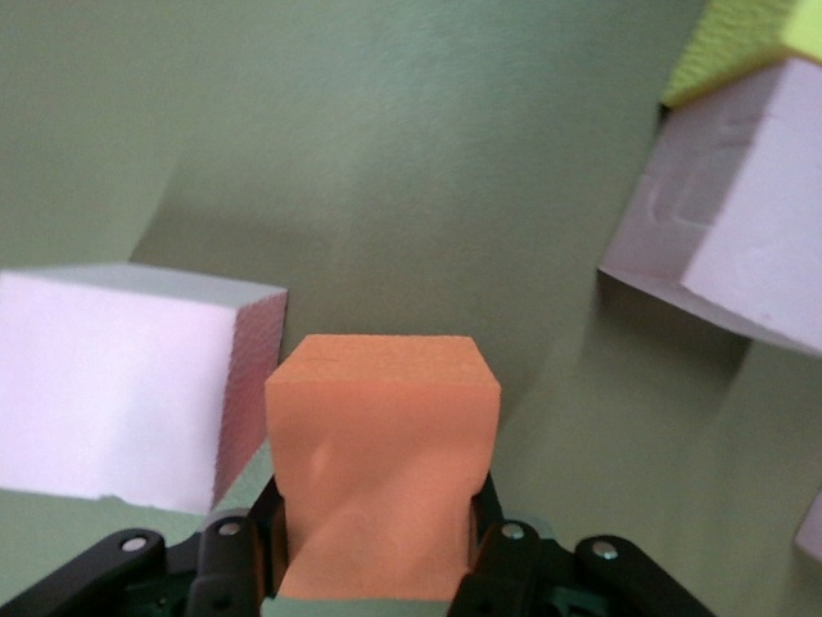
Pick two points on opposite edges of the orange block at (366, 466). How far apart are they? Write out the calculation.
Real size ≈ 5.6 cm
Edge pixels: (274, 466), (489, 468)
Size in pixels = √((489 - 274)² + (468 - 466)²) = 215 px
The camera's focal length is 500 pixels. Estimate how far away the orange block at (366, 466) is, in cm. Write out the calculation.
Distance = focal length · real size / size in pixels = 500 · 5.6 / 215 = 13.0 cm
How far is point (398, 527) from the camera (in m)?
0.131
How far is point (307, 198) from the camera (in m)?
0.185
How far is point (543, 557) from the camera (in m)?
0.112
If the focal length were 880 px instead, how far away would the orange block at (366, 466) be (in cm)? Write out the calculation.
Distance = focal length · real size / size in pixels = 880 · 5.6 / 215 = 22.9 cm
